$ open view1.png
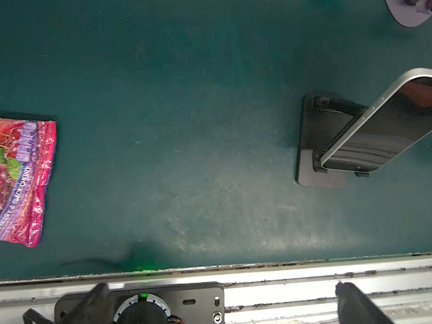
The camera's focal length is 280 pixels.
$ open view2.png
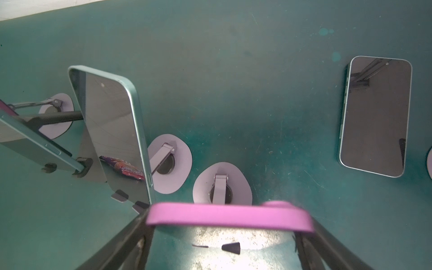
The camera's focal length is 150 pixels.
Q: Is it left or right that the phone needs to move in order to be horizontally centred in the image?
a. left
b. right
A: a
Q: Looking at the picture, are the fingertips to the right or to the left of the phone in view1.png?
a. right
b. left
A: b
